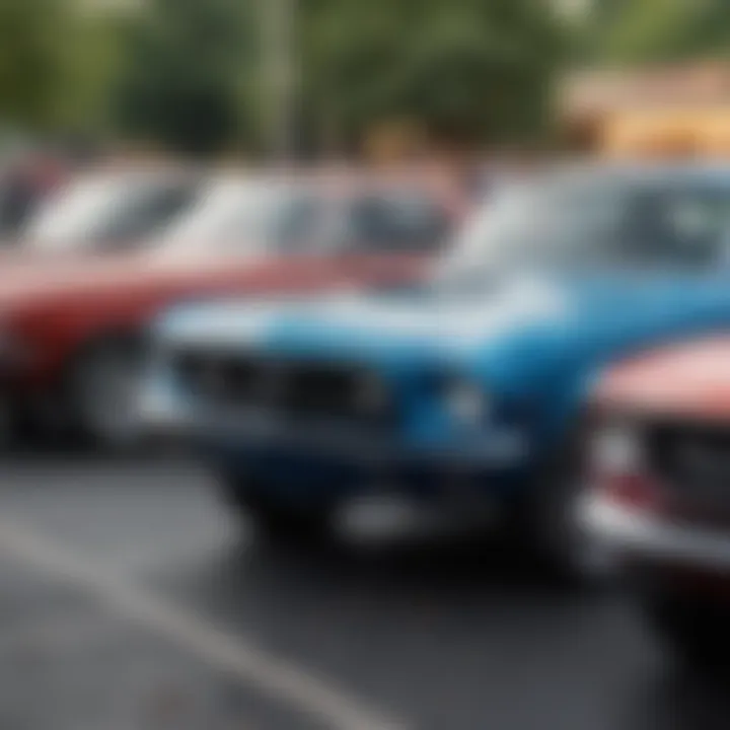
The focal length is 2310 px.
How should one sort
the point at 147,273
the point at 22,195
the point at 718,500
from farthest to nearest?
the point at 22,195 → the point at 147,273 → the point at 718,500

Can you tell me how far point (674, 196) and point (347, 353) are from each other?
1.80 m

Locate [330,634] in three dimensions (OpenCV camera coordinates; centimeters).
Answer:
(-12, 89, 768)

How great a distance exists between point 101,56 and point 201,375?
187ft

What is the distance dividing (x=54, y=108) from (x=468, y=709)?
50.7 metres

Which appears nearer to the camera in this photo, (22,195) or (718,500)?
(718,500)

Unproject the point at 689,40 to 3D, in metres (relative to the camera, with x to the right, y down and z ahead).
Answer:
(11.08, -11.08, 78.81)

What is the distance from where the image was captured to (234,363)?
895 cm

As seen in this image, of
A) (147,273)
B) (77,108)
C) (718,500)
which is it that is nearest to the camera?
(718,500)

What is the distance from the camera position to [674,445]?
22.0 feet

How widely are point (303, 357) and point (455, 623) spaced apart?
126 cm

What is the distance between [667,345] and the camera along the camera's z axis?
856 centimetres

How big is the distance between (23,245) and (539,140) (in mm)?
35394

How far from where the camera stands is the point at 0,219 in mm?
20234

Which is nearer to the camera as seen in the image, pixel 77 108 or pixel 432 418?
pixel 432 418

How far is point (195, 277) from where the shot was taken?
40.1 ft

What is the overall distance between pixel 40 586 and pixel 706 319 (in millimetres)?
2689

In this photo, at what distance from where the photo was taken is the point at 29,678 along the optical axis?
23.2 feet

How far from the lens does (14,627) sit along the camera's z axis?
7848 millimetres

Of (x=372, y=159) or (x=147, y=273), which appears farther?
(x=372, y=159)

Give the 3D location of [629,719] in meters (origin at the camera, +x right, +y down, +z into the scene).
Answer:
(0.75, 1.00, 6.54)

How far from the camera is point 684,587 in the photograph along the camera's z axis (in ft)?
21.5

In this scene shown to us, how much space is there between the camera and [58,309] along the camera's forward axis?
1205 centimetres
